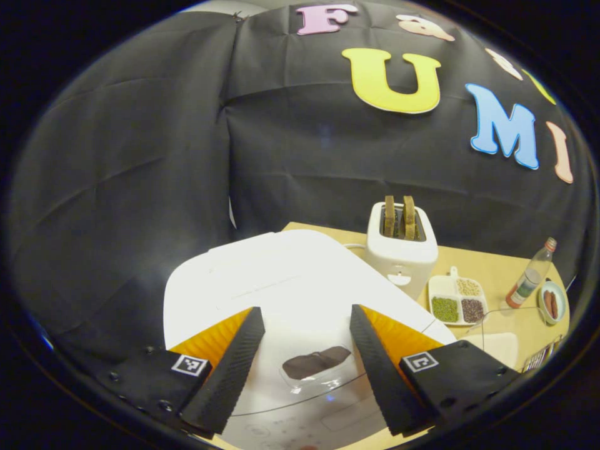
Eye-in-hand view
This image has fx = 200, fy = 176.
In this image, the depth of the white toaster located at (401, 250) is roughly 0.327 meters.
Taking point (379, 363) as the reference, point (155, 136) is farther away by 0.409 meters.
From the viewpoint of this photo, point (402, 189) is 0.615 meters away.
